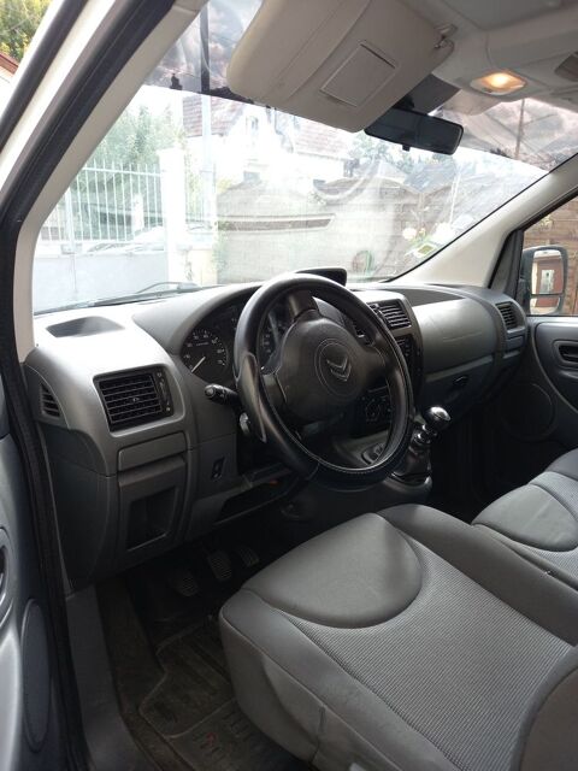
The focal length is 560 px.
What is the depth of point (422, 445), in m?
1.18
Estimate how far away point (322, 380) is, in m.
0.92
